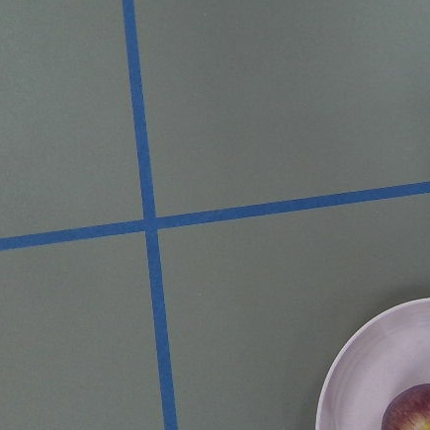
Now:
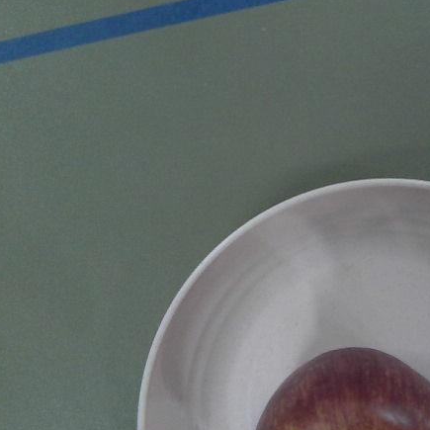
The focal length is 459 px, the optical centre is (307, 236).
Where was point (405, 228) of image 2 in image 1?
out of view
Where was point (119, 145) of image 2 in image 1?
[298, 267]
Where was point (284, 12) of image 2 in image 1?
[389, 205]
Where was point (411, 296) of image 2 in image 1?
out of view
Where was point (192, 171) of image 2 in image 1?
[337, 284]
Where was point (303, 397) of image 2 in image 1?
[418, 401]
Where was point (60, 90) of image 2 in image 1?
[268, 235]
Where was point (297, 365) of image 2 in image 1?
[391, 395]
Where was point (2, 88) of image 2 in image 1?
[236, 232]
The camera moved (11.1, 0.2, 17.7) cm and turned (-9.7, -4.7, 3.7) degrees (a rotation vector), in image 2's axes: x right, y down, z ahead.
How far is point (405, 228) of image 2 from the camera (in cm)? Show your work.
Match in image 1: out of view, so can't triangulate
Depth by eye ≈ 19.8 cm
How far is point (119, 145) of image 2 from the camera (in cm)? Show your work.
Match in image 1: (298, 267)
Lens distortion: small
Without the rotation = (298, 267) rotated by (9.7, 4.7, -3.7) degrees = (335, 188)
Shift in x = 335 − 119 = 216 px
Pixels from centre = 335 − 307 = 28 px
Depth = (focal length × move right − pixels from centre × move ahead) / shift = (459 × 11.1 − 28 × 17.7) / 216 = (5094.9 − 495.6) / 216 = 4599.3 / 216 = 21.3 cm
